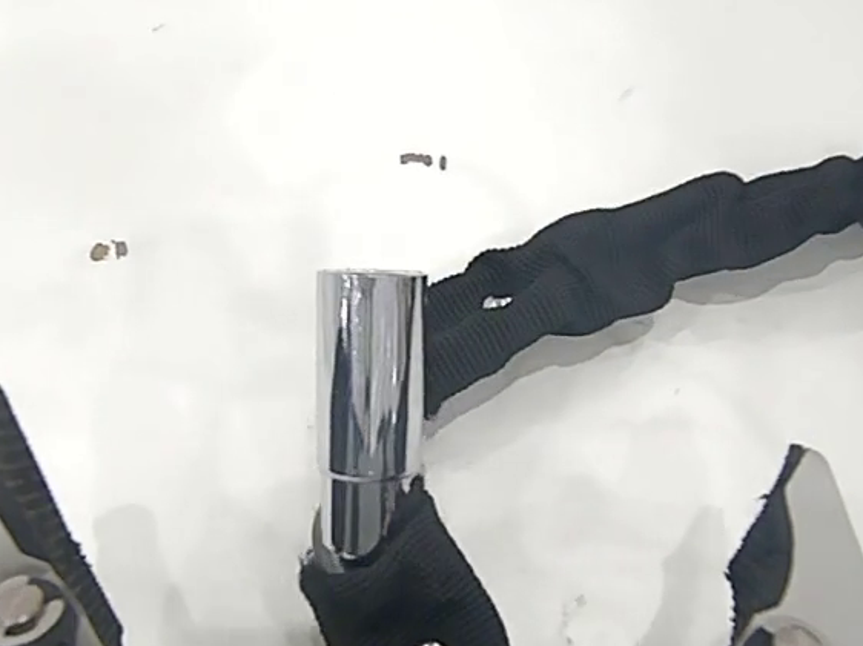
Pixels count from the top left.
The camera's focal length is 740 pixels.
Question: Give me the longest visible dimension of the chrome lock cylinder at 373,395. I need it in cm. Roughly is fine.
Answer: Maybe 5cm.

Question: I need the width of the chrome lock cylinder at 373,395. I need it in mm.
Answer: Maybe 18mm.

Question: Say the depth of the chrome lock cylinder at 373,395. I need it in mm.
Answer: Close to 120mm.

